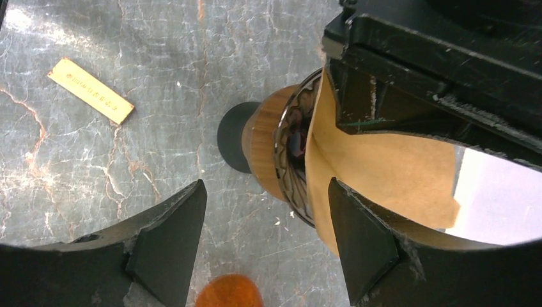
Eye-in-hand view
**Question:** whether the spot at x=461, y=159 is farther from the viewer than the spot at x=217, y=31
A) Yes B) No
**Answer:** A)

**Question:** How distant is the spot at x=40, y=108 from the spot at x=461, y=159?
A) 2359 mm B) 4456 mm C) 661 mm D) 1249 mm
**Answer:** C)

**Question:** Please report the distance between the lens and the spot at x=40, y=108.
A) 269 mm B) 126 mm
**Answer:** A)

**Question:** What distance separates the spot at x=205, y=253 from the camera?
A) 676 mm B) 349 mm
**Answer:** B)

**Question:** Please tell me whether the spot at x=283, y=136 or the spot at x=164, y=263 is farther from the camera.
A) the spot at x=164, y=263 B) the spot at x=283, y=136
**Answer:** B)

